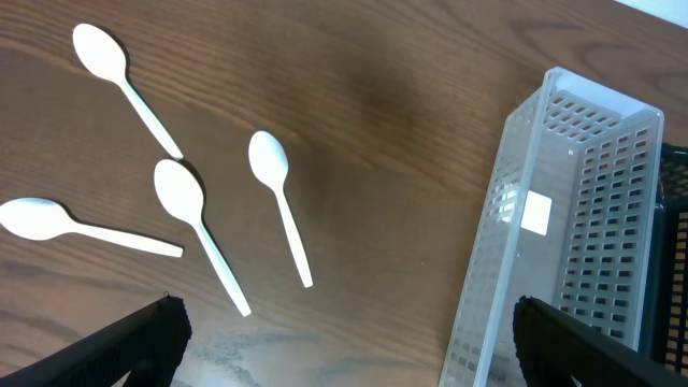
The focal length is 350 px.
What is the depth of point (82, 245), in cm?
32.3
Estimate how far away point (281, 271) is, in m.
0.345
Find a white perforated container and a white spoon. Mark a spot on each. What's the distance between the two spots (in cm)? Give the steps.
White perforated container: pixel (562, 254), depth ≈ 39.2 cm
White spoon: pixel (177, 188), depth ≈ 34.1 cm
Offset across the image ≈ 41.6 cm
Depth offset = 39.2 − 34.1 = 5.1 cm
Total distance = √(offset across the image² + depth offset²) = √(41.6² + 5.1²) = 41.9 cm
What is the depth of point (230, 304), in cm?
33.2
